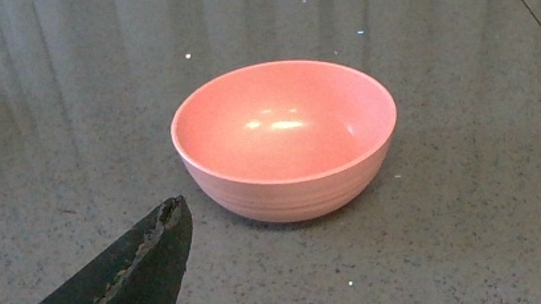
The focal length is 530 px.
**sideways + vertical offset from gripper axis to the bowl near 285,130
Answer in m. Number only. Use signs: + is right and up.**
(-0.052, -0.149)

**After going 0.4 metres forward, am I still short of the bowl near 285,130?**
no

